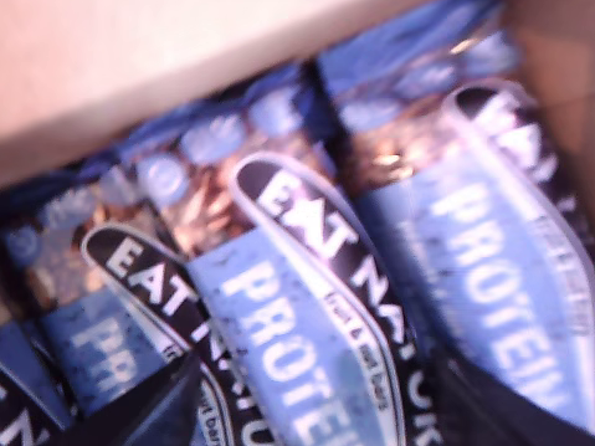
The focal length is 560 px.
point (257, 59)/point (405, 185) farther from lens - point (405, 185)
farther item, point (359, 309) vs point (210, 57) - point (359, 309)
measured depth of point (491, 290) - 119mm
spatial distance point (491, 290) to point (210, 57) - 76mm
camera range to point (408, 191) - 120mm
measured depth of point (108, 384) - 132mm
